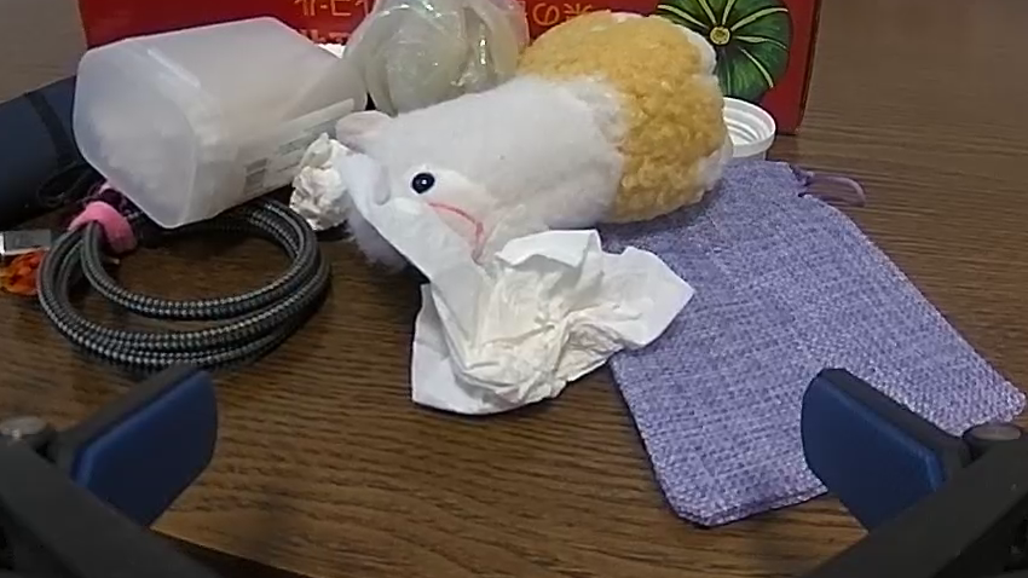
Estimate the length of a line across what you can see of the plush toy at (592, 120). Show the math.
Physical size ≈ 10.5 cm
Opposite edges: (381, 166), (719, 94)
Apparent size = sqrt((719 - 381)^2 + (166 - 94)^2) = 346 px
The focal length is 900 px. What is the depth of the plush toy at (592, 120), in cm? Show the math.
Distance = focal length * physical size / apparent size = 900 * 10.5 / 346 = 27.3 cm
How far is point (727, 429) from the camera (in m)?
0.215
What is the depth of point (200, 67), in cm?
28.0
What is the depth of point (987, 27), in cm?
48.9
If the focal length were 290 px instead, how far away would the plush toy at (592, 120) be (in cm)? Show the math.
Distance = focal length * physical size / apparent size = 290 * 10.5 / 346 = 8.8 cm
